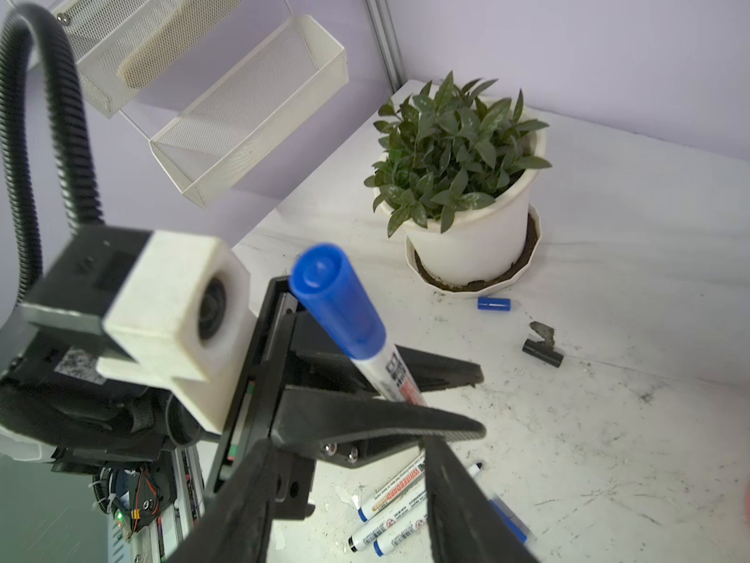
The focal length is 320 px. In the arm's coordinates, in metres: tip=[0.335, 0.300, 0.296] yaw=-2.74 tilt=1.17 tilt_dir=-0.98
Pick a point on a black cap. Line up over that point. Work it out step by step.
Black cap: pixel (542, 353)
Going straight down, the gripper lands at: (462, 507)
Offset right in the image: about 0.107 m
Offset up in the image: about 0.116 m
Image right, in the arm's axes = (cos(yaw), sin(yaw)) = (cos(-2.74), sin(-2.74)) = (-0.920, -0.391)
Image up, in the arm's axes = (-sin(yaw), cos(yaw)) = (0.391, -0.920)
Move = offset right * image right + offset up * image up = 0.107 * (-0.920, -0.391) + 0.116 * (0.391, -0.920) = (-0.053, -0.149) m
Goal = tip + move = (0.335, 0.300) + (-0.053, -0.149) = (0.282, 0.151) m
Distance to move = sqrt((-0.053)^2 + (-0.149)^2) = 0.158 m
Lined up to begin with (within 0.02 m)? 0.158 >= 0.02, so no
